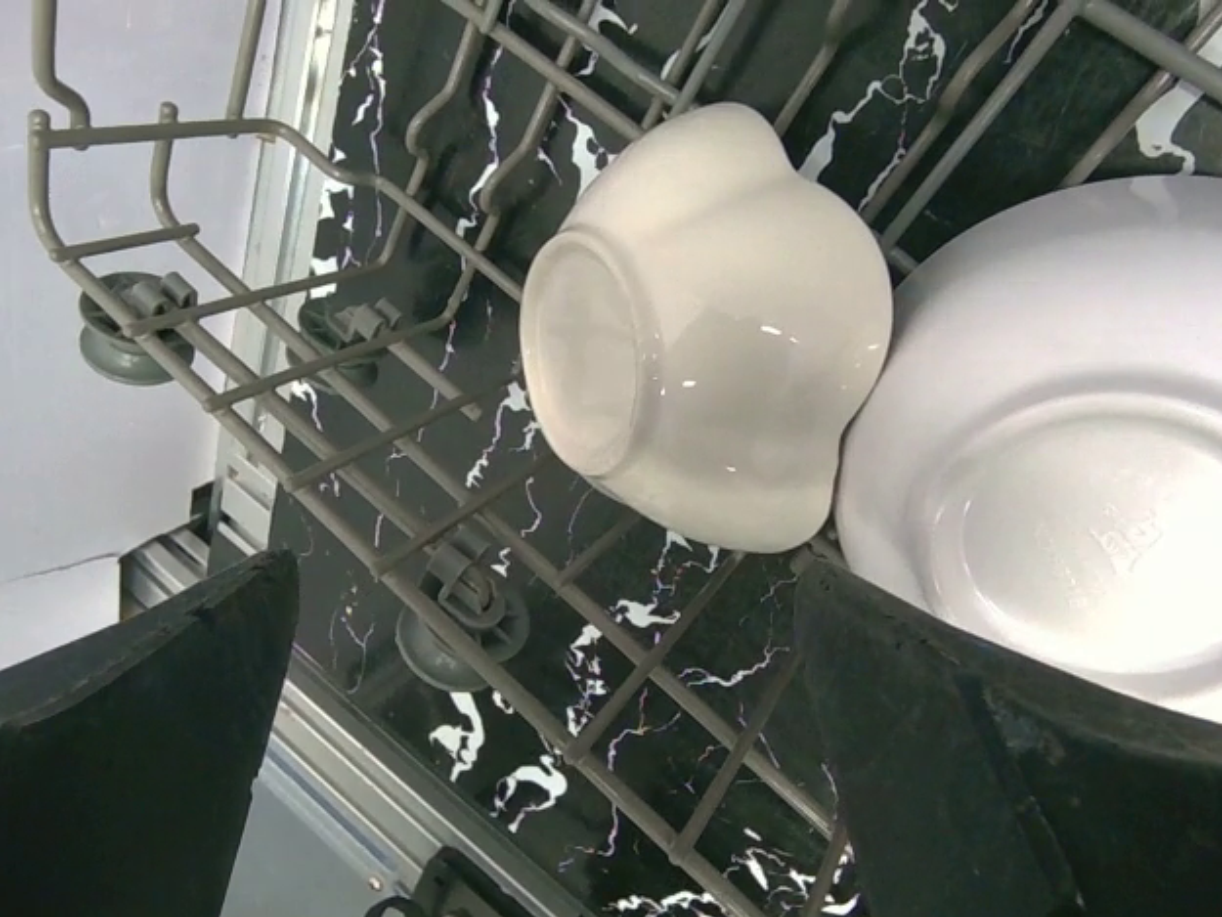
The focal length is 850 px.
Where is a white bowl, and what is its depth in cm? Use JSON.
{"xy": [706, 311], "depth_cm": 14.8}
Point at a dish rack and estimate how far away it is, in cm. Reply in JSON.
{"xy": [239, 395], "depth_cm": 20.8}
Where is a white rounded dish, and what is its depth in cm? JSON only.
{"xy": [1121, 497], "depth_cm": 13.0}
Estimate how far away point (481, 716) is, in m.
0.34
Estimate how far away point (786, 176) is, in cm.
15.7
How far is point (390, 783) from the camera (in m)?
0.40
